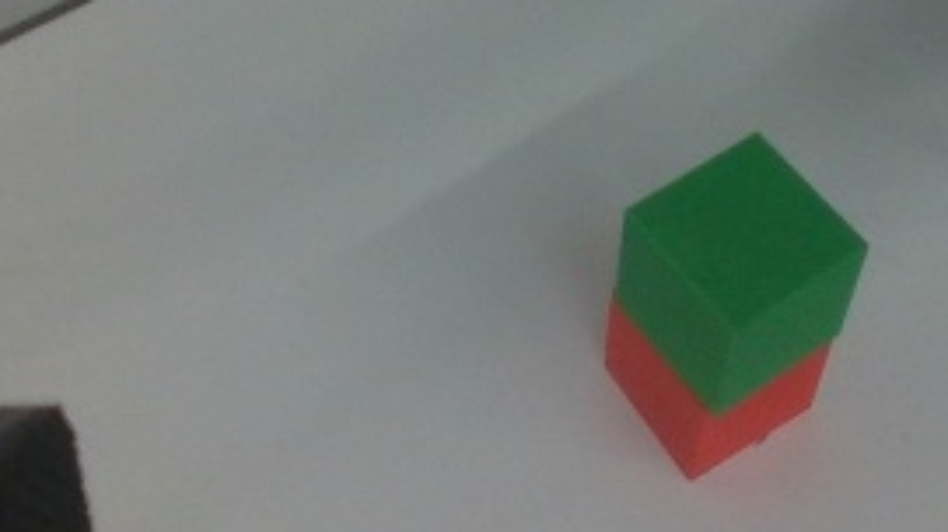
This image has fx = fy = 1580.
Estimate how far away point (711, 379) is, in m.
0.454
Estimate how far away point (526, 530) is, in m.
0.490
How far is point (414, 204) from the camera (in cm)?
56.7
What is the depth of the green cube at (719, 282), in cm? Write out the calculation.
Real size: about 6.4 cm
Edges: (653, 338), (819, 199)
Apparent size = sqrt((819 - 653)^2 + (338 - 199)^2) = 217 px
Depth = focal length * real size / apparent size = 1580 * 6.4 / 217 = 46.6 cm
